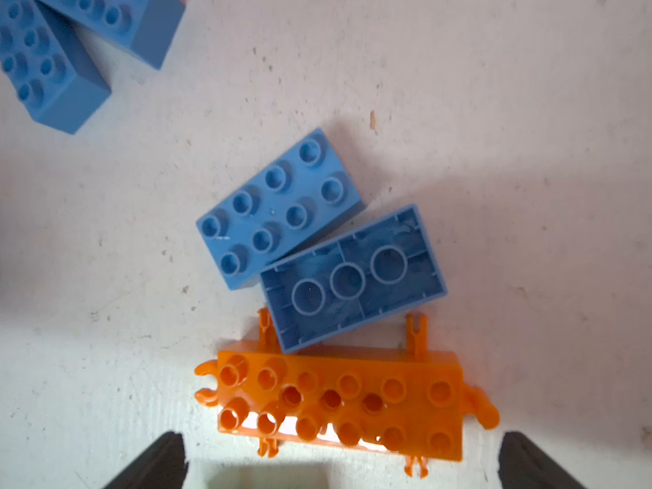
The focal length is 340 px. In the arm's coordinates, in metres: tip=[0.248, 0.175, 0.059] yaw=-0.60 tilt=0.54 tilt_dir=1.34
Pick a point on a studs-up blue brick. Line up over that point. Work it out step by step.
Studs-up blue brick: pixel (301, 196)
Where the gripper would land: (362, 406)
Offset right in the image: about -0.024 m
Offset up in the image: about 0.074 m
Image right, in the arm's axes = (cos(yaw), sin(yaw)) = (cos(-0.60), sin(-0.60)) = (0.825, -0.565)
Image up, in the arm's axes = (-sin(yaw), cos(yaw)) = (0.565, 0.825)
Move = offset right * image right + offset up * image up = -0.024 * (0.825, -0.565) + 0.074 * (0.565, 0.825) = (0.022, 0.075) m
Goal = tip + move = (0.248, 0.175) + (0.022, 0.075) = (0.270, 0.250) m
Distance to move = sqrt(0.022^2 + 0.075^2) = 0.078 m
Lined up already (within 0.02 m)? 0.078 >= 0.02, so no
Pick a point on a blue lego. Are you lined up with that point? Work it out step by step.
Blue lego: pixel (62, 89)
Where the gripper would land: (362, 406)
Offset right in the image: about -0.139 m
Offset up in the image: about 0.124 m
Image right, in the arm's axes = (cos(yaw), sin(yaw)) = (cos(-0.60), sin(-0.60)) = (0.825, -0.565)
Image up, in the arm's axes = (-sin(yaw), cos(yaw)) = (0.565, 0.825)
Move = offset right * image right + offset up * image up = -0.139 * (0.825, -0.565) + 0.124 * (0.565, 0.825) = (-0.045, 0.181) m
Goal = tip + move = (0.248, 0.175) + (-0.045, 0.181) = (0.203, 0.356) m
Distance to move = sqrt((-0.045)^2 + 0.181^2) = 0.187 m
Lined up (within 0.02 m)? 0.187 >= 0.02, so no
